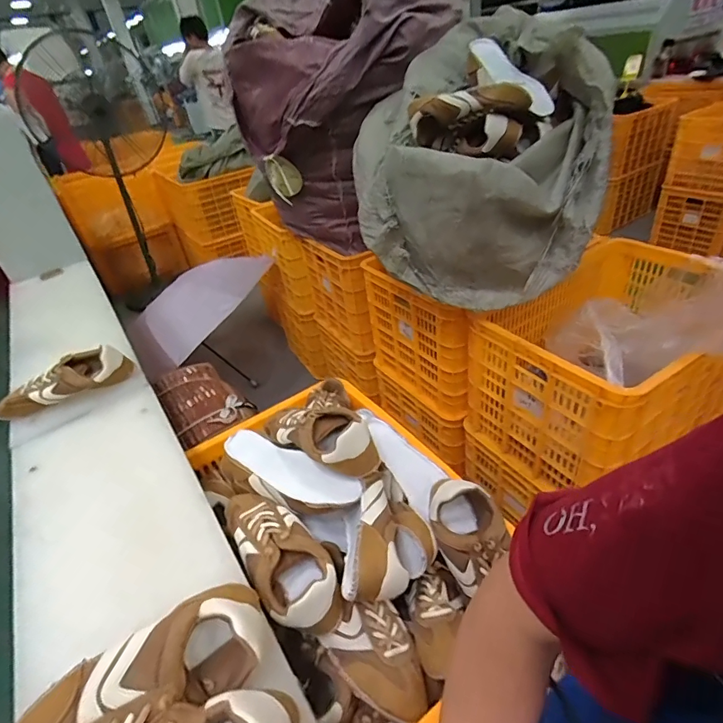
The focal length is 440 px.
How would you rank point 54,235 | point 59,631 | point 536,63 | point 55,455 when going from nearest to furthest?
point 59,631 < point 55,455 < point 536,63 < point 54,235

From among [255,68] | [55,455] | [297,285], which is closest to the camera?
[55,455]

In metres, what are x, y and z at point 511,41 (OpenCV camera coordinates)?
(0.306, -0.652, 0.874)

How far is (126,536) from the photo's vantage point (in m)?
0.56

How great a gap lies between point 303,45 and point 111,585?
1.26 metres

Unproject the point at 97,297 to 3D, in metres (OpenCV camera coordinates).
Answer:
(-0.863, -0.209, 1.443)

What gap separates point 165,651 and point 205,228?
2.61m

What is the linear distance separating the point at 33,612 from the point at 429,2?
1.44 metres

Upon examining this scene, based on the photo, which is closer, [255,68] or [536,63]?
[536,63]

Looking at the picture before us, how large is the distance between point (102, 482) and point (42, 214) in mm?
1203

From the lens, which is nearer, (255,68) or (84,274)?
(255,68)

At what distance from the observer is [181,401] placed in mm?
1048

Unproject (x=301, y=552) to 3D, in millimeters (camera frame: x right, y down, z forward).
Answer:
(-79, 250, 579)

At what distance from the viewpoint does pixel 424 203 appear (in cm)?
85.0

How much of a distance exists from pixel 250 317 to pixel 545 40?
1.75 meters

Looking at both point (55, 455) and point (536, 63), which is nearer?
point (55, 455)

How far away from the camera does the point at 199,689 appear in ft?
1.39

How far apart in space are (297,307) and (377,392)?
563 mm

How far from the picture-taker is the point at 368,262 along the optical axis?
1.27 meters

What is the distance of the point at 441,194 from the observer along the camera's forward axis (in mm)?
823

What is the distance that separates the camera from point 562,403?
87.7 cm

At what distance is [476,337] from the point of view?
1019 millimetres

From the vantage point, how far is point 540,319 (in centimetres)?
118.5
